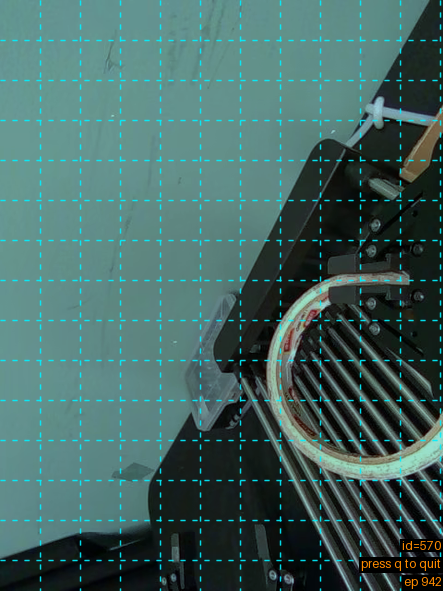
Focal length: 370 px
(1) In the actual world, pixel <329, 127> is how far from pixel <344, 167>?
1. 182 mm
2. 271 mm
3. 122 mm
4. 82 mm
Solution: 3.
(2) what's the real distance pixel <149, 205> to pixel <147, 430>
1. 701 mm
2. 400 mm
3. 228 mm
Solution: 2.
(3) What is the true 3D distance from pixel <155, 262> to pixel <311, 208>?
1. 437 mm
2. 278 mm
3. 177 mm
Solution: 3.
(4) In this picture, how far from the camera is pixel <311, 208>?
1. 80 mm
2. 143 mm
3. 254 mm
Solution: 3.
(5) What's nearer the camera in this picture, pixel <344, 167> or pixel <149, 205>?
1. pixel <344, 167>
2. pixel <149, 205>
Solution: 1.
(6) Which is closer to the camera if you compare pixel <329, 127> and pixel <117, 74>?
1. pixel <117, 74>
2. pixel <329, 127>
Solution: 1.
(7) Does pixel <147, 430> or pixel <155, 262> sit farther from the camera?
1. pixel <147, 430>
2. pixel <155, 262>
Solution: 1.
